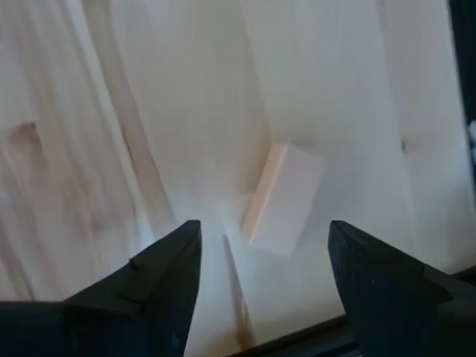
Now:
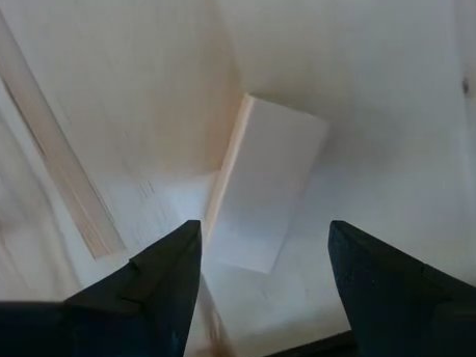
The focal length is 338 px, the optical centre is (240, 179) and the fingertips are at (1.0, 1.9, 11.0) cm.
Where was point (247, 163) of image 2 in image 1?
[277, 184]
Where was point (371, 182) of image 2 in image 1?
[349, 203]
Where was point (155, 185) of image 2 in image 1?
[209, 200]
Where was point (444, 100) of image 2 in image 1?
[391, 152]
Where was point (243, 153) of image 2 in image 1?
[275, 177]
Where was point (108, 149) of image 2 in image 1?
[182, 173]
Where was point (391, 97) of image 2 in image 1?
[360, 147]
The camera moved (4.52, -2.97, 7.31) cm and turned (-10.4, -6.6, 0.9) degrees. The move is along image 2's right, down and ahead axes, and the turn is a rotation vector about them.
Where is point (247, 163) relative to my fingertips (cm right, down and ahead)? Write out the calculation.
Same point in image 1: (277, 184)
Lens distortion: small
With the camera's turn undone = (277, 184) rotated by (10.4, 6.6, -0.9) degrees = (318, 121)
Shift in x = 318 − 247 = 71 px
Pixels from centre = 318 − 240 = 78 px
Depth = (focal length × move right − pixels from centre × move ahead) / shift = (338 × 4.52 − 78 × 7.31) / 71 = (1527.76 − 570.18) / 71 = 957.58 / 71 = 13.5 cm
Right of the camera = (x − centre x) × depth / focal length = (247 − 240) × 13.5 / 338 = 0.3 cm
Down from the camera = (y − centre y) × depth / focal length = (163 − 179) × 13.5 / 338 = -0.6 cm
Offset = (right, down, depth) − fingertips = (0.3, -0.6, 13.5) − (1.0, 1.9, 11.0) = (-0.7, -2.5, 2.5) cm
Is that point where the fingertips would close? no
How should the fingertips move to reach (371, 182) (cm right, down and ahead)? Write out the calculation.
Same point in image 1: (349, 203)
Lens distortion: small
With the camera's turn undone = (349, 203) rotated by (10.4, 6.6, -0.9) degrees = (394, 139)
Shift in y = 139 − 182 = -43 px
Pixels from centre = 139 − 179 = -40 px
Depth = (focal length × move down − pixels from centre × move ahead) / shift = (338 × (-2.97) − (-40) × 7.31) / (-43) = (-1003.86 − (-292.4)) / (-43) = -711.46 / (-43) = 16.5 cm
Right of the camera = (x − centre x) × depth / focal length = (371 − 240) × 16.5 / 338 = 6.4 cm
Down from the camera = (y − centre y) × depth / focal length = (182 − 179) × 16.5 / 338 = 0.1 cm
Offset = (right, down, depth) − fingertips = (6.4, 0.1, 16.5) − (1.0, 1.9, 11.0) = (5.4, -1.8, 5.5) cm
Is that point where the fingertips would close? no
